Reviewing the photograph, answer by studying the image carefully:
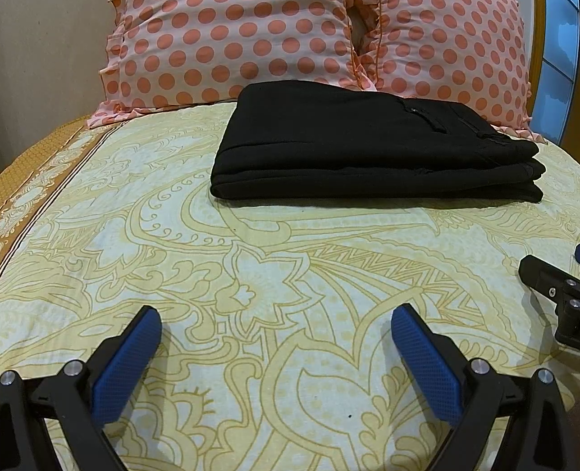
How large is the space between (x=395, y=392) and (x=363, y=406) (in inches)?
0.59

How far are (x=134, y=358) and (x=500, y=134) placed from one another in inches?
15.47

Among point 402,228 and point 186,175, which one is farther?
point 186,175

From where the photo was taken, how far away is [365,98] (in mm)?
322

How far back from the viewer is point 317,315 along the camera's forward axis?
0.12 metres

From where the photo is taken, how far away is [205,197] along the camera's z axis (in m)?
0.19

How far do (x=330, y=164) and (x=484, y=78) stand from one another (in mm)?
450

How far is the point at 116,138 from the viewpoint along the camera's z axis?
300 mm

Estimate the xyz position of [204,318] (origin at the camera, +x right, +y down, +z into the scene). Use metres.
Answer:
(-0.039, 0.038, 0.118)

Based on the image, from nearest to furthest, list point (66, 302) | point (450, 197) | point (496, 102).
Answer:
point (66, 302) → point (450, 197) → point (496, 102)

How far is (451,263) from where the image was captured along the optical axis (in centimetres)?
14.4

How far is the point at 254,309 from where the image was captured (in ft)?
0.41

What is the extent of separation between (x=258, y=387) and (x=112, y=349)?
0.06 meters

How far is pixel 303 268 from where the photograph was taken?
5.62 inches

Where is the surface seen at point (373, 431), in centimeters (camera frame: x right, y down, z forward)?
(3.2, 7.3, 8.2)

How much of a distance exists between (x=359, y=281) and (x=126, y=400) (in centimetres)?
11.6

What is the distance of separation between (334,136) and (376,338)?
0.17 metres

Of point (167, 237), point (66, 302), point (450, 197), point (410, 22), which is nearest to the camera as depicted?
point (66, 302)

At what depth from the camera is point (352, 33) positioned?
0.44 metres

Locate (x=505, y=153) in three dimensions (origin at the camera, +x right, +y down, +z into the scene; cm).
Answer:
(20.1, -7.5, 19.2)

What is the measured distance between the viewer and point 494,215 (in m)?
0.18

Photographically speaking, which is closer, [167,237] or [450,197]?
[167,237]

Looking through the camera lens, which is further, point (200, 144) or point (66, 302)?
point (200, 144)
